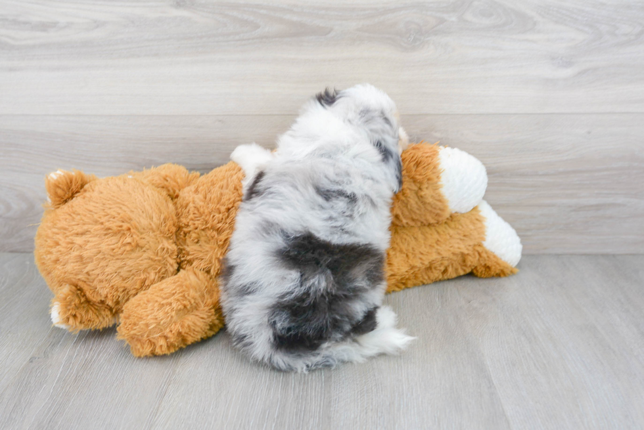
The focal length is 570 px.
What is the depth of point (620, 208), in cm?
66.7
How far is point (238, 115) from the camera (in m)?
0.636
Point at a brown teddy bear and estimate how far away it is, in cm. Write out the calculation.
Location: (192, 225)
Opposite edges: (38, 261), (505, 222)
Span in pixels = √((505 - 38)² + (261 - 222)²) = 469 px
Actual span ≈ 46.2 cm
Depth = focal length · actual span / span in pixels = 570 · 46.2 / 469 = 56.1 cm
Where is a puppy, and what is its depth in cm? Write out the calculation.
Location: (317, 236)
Opposite edges: (290, 368), (349, 88)
Span in pixels = √((349 - 290)² + (368 - 88)²) = 286 px
Actual span ≈ 25.3 cm
Depth = focal length · actual span / span in pixels = 570 · 25.3 / 286 = 50.4 cm
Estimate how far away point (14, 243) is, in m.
0.717
